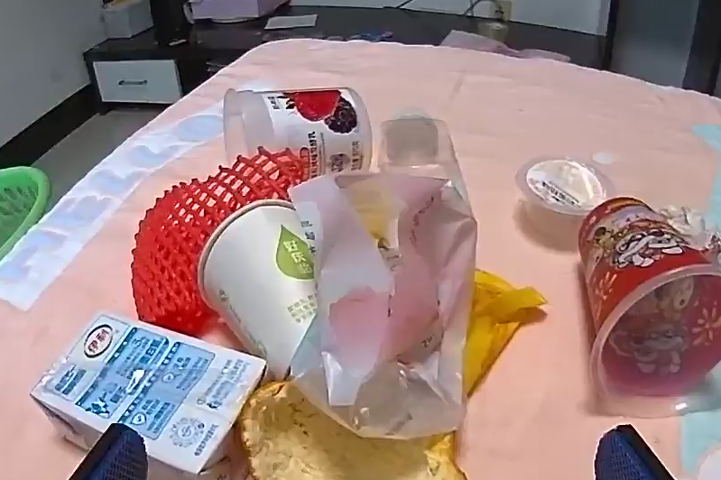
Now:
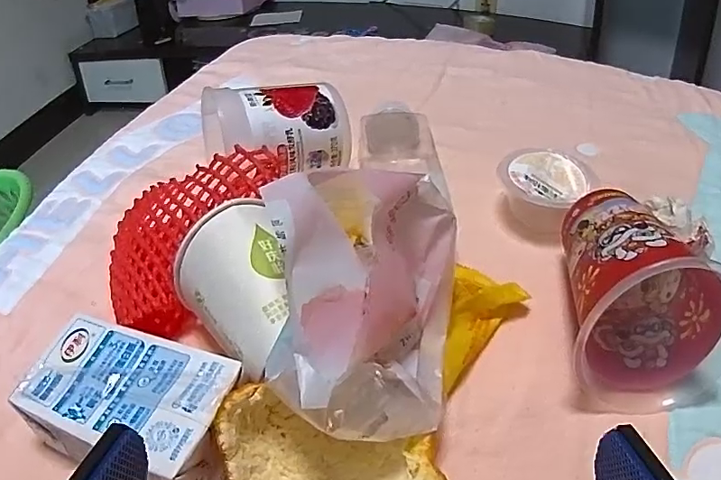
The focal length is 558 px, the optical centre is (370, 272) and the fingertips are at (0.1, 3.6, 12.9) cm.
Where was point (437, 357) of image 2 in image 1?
[457, 359]
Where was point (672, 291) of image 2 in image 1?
[686, 299]
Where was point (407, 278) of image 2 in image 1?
[429, 281]
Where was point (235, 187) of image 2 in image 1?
[259, 188]
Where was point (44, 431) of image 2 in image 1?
[66, 426]
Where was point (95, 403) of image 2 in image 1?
[119, 398]
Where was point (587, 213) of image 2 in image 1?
[604, 220]
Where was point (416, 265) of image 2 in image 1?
[438, 269]
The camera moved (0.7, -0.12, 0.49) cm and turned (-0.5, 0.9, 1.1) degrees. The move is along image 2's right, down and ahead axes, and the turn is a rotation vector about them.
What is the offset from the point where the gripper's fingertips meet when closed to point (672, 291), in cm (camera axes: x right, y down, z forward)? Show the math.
Same point in image 1: (686, 299)
Lens distortion: too large to triangulate
Depth by eye ≈ 26.2 cm
Right of the camera ≈ 15.9 cm
Down from the camera ≈ 1.0 cm
From the fingertips = (right, down, depth) − fingertips = (15.9, 1.0, 26.2) − (0.1, 3.6, 12.9) = (15.8, -2.6, 13.3) cm
Between the fingers? no
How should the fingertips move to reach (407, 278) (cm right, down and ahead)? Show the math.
Same point in image 1: (429, 281)
Lens distortion: too large to triangulate
Depth by eye ≈ 24.0 cm
Right of the camera = (x − centre x) × depth / focal length = (407 − 370) × 24.0 / 558 = 1.6 cm
Down from the camera = (y − centre y) × depth / focal length = (278 − 272) × 24.0 / 558 = 0.3 cm
From the fingertips = (right, down, depth) − fingertips = (1.6, 0.3, 24.0) − (0.1, 3.6, 12.9) = (1.5, -3.3, 11.1) cm
Between the fingers? no
